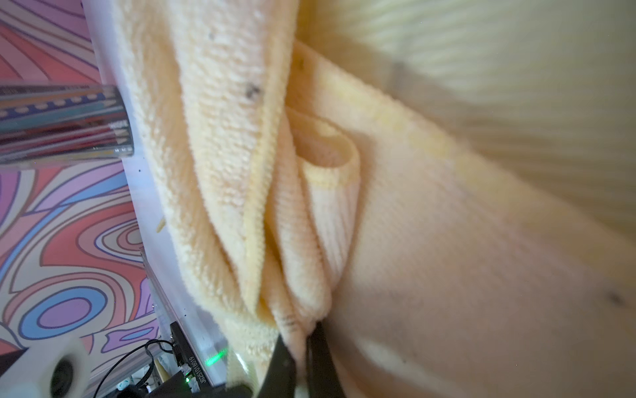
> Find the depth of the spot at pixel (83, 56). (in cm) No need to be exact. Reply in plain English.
The camera is separated from the spot at pixel (83, 56) by 33 centimeters.
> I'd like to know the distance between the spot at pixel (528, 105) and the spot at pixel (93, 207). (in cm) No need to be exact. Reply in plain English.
The distance from the spot at pixel (528, 105) to the spot at pixel (93, 207) is 59 centimeters.
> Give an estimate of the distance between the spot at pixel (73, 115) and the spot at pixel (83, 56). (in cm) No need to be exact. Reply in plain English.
Straight-line distance, the spot at pixel (73, 115) to the spot at pixel (83, 56): 18 centimeters.
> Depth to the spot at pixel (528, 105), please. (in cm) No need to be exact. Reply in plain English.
The camera depth at the spot at pixel (528, 105) is 4 centimeters.
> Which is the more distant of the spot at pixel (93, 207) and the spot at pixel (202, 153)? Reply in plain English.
Out of the spot at pixel (93, 207) and the spot at pixel (202, 153), the one further from the camera is the spot at pixel (93, 207).
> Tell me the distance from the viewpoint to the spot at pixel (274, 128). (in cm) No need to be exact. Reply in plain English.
In this image, the depth of the spot at pixel (274, 128) is roughly 5 centimeters.
